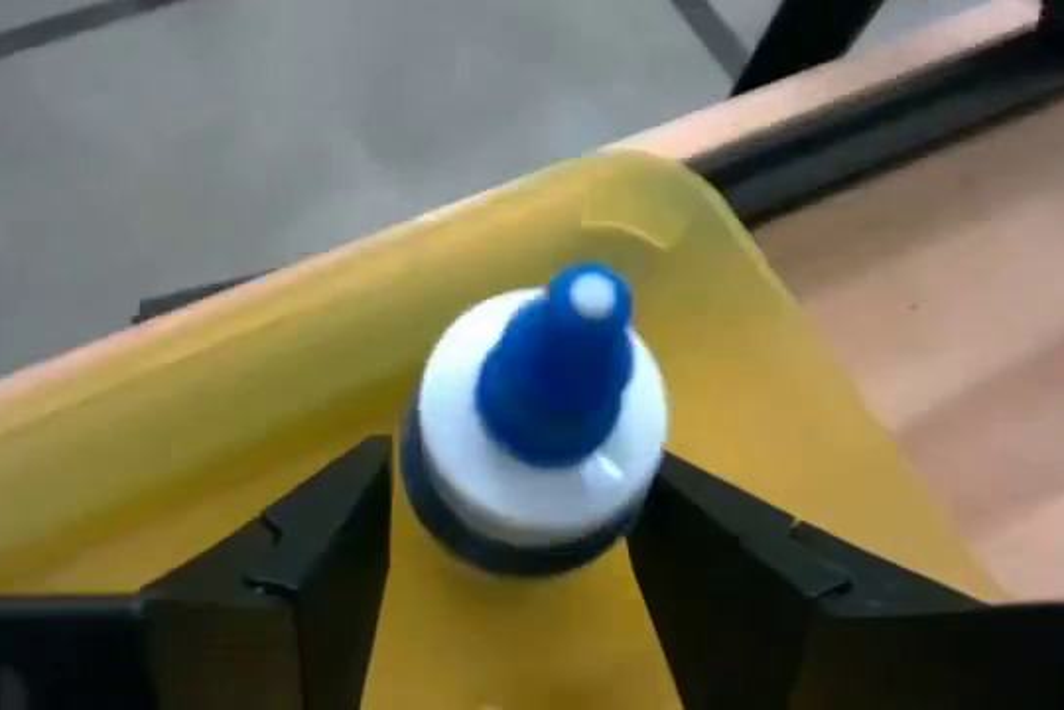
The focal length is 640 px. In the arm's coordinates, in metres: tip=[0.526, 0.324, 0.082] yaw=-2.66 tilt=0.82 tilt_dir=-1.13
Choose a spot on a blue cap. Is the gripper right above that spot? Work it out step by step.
Blue cap: pixel (538, 419)
Going straight down, the gripper lands at: (519, 472)
Gap right in the picture ≈ -0.003 m
Gap up in the picture ≈ -0.008 m, ignoring height (the point only appears above the landing spot because of the viewpoint)
Picture right, in the arm's axes = (cos(yaw), sin(yaw)) = (cos(-2.66), sin(-2.66)) = (-0.886, -0.463)
Picture up, in the arm's axes = (-sin(yaw), cos(yaw)) = (0.463, -0.886)
Move = gap right × picture right + gap up × picture up = -0.003 × (-0.886, -0.463) + (-0.008) × (0.463, -0.886) = (-0.001, 0.008) m
Goal = tip + move = (0.526, 0.324) + (-0.001, 0.008) = (0.525, 0.332) m
Distance to move = √((-0.001)² + 0.008²) = 0.008 m
Lined up (within 0.02 m)? 0.008 < 0.02, so yes
